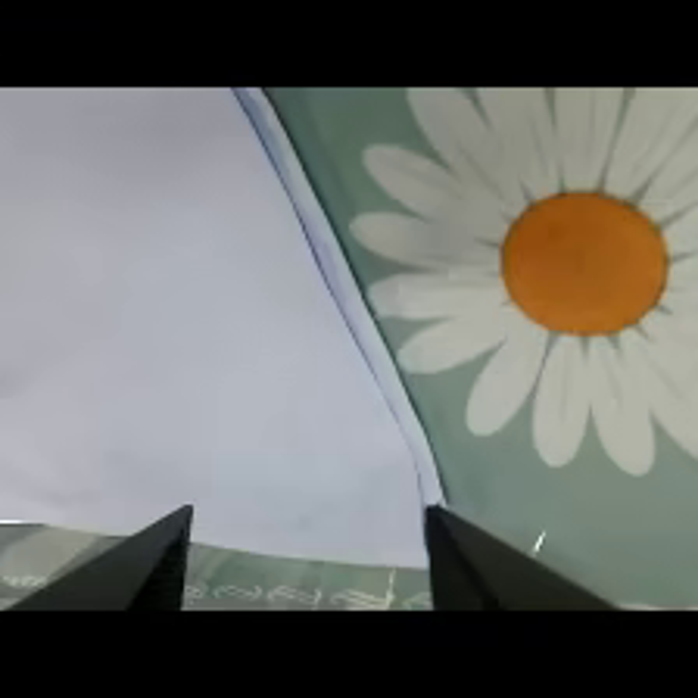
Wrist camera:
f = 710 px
Out of pixel (456,119) and pixel (425,328), the one further from the camera is pixel (425,328).
Between pixel (200,200) and pixel (624,160), the nearer to the camera turns out to be pixel (624,160).
The camera is separated from pixel (559,116) by 16.7 centimetres.
Measured from the camera, pixel (602,200) is 16.9 centimetres away.
Taking depth into account, pixel (54,487) and pixel (624,160) are 27.8 centimetres apart.
As the crow flies, pixel (602,200) to pixel (456,119) is 4.1 centimetres.
The distance from the camera to pixel (54,487) is 34.0 centimetres.
